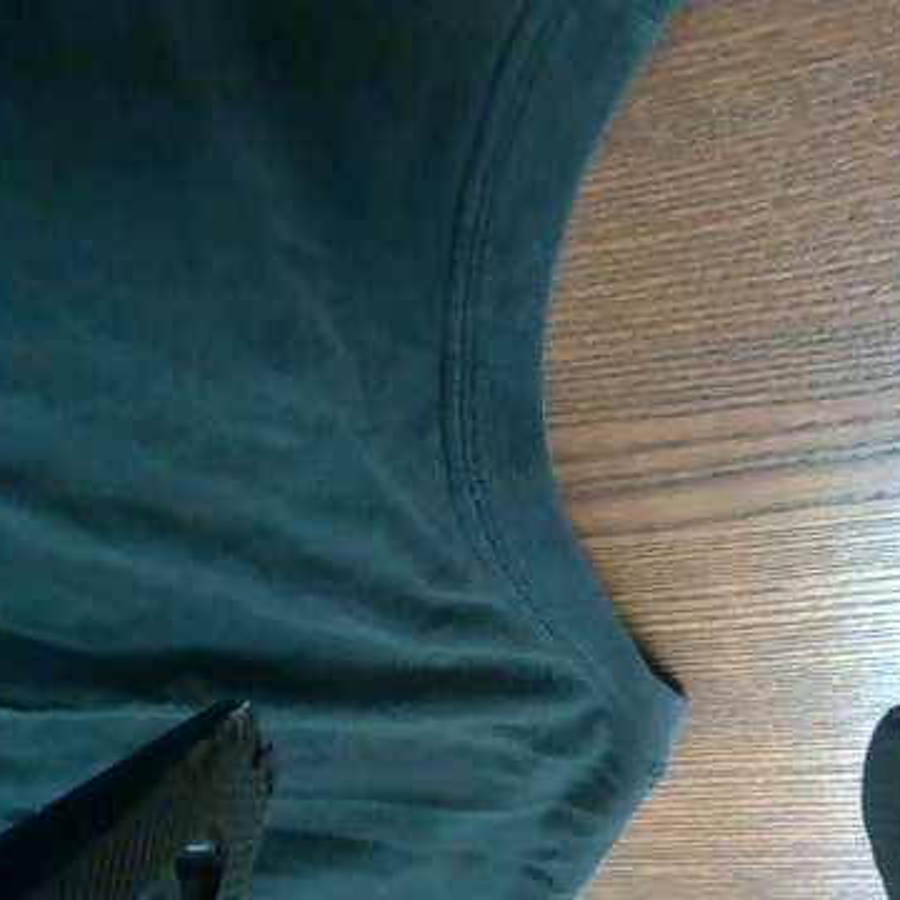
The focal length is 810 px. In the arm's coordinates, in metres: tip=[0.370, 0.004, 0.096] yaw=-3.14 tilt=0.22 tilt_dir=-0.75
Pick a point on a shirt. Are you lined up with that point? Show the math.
Shirt: at (273, 501)
Where the gripper would land: (639, 475)
Gap right in the image ≈ -0.094 m
Gap up in the image ≈ -0.013 m
Image right, in the arm's axes = (cos(yaw), sin(yaw)) = (cos(-3.14), sin(-3.14)) = (-1.000, -0.002)
Image up, in the arm's axes = (-sin(yaw), cos(yaw)) = (0.002, -1.000)
Move = gap right * image right + gap up * image up = -0.094 * (-1.000, -0.002) + (-0.013) * (0.002, -1.000) = (0.094, 0.013) m
Goal = tip + move = (0.370, 0.004) + (0.094, 0.013) = (0.464, 0.017) m
Length of the move = sqrt(0.094^2 + 0.013^2) = 0.095 m
Lined up (within 0.02 m)? 0.095 >= 0.02, so no
